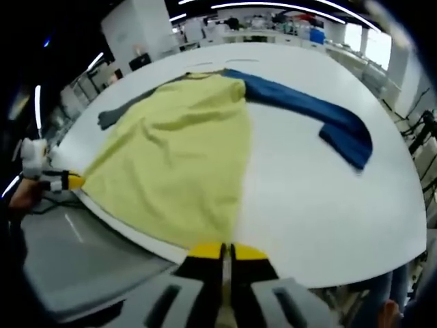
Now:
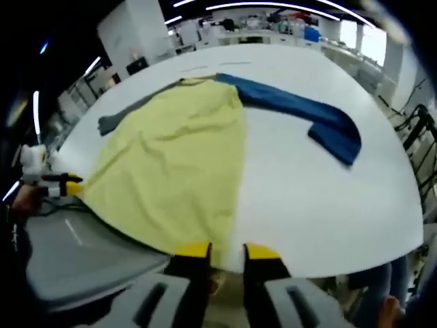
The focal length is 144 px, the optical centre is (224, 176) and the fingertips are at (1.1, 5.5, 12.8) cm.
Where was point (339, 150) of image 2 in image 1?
[350, 153]
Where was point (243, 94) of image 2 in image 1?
[252, 90]
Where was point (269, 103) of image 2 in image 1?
[280, 101]
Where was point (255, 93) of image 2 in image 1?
[264, 91]
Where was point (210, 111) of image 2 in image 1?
[216, 104]
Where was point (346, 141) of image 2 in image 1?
[357, 144]
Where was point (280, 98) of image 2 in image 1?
[292, 97]
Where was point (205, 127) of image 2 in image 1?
[210, 118]
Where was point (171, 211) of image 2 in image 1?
[173, 197]
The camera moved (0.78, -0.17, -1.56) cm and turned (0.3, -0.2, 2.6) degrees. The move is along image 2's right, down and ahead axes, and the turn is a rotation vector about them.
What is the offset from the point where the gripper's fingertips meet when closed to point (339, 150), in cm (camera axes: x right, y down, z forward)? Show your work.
In image 1: (350, 153)
Lens distortion: too large to triangulate
Depth ≈ 15.6 cm
Right of the camera ≈ 16.4 cm
Down from the camera ≈ -3.7 cm
Offset = (right, down, depth) - fingertips = (16.4, -3.7, 15.6) - (1.1, 5.5, 12.8) = (15.3, -9.2, 2.8) cm
If I closed now, would that point be between the fingertips? no
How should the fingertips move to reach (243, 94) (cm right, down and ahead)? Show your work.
In image 1: (252, 90)
Lens distortion: too large to triangulate
Depth ≈ 23.4 cm
Right of the camera ≈ 3.5 cm
Down from the camera ≈ -15.2 cm
Offset = (right, down, depth) - fingertips = (3.5, -15.2, 23.4) - (1.1, 5.5, 12.8) = (2.4, -20.7, 10.6) cm
If I closed now, would that point be between the fingertips? no
